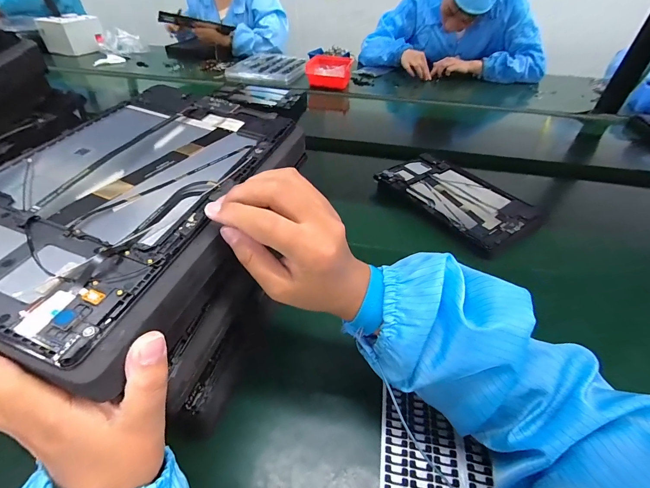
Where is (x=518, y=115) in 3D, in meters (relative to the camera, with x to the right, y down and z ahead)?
(0.658, -0.438, 1.081)

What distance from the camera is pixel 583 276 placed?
0.678 metres

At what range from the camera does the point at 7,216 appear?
0.608ft

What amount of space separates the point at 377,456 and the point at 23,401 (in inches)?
10.06

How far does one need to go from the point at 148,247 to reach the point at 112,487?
0.120 metres

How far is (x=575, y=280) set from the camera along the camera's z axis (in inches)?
27.63

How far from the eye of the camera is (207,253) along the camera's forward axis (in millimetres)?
191

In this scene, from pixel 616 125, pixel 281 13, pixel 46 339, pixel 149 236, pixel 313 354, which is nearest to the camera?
pixel 46 339

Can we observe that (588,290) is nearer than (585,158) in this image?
Yes

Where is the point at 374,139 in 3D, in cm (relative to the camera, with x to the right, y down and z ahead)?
(25.1, -52.5, 159.6)

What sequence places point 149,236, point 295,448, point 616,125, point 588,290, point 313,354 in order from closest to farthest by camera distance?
point 149,236 → point 295,448 → point 313,354 → point 588,290 → point 616,125

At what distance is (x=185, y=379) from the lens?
7.64 inches

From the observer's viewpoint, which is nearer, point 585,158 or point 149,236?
point 149,236

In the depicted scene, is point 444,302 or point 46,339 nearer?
point 46,339

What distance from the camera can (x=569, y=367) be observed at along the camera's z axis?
0.718 feet

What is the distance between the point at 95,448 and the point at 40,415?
0.029 meters

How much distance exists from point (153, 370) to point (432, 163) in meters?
0.593

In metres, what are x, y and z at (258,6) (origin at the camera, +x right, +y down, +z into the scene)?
(-0.241, -0.862, 1.155)

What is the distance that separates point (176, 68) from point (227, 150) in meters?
1.084

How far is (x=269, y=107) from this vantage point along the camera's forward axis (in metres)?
0.801

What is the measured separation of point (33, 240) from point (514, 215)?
572 mm

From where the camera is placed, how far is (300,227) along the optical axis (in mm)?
182

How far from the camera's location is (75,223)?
0.185 metres
